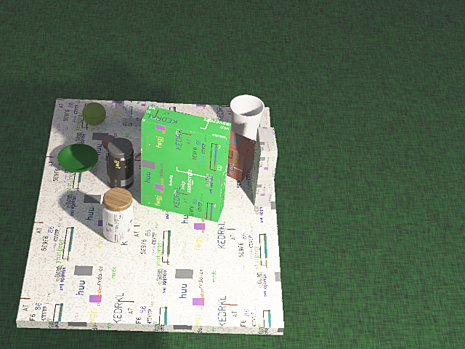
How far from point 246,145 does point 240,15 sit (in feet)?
7.105

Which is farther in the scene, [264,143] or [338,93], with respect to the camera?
[338,93]

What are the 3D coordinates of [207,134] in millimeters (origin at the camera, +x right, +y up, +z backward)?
(-57, 92, -2176)

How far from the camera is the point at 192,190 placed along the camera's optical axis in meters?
2.306

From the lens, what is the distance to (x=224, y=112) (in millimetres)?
2666

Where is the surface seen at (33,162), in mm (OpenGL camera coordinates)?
(-766, 46, -3687)

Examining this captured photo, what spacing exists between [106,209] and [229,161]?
0.379 meters

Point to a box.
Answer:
[264,166]

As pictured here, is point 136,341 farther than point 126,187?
Yes

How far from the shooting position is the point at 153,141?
2.229 m

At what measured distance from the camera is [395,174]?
12.401 ft

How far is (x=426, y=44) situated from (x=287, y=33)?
648mm

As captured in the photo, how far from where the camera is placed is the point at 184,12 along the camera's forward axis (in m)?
4.479

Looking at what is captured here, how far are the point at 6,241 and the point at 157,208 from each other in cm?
119.3

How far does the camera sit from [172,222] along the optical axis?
7.712ft

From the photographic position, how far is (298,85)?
163.14 inches

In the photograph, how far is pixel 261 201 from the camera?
2.397 meters

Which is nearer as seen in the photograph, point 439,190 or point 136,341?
point 136,341
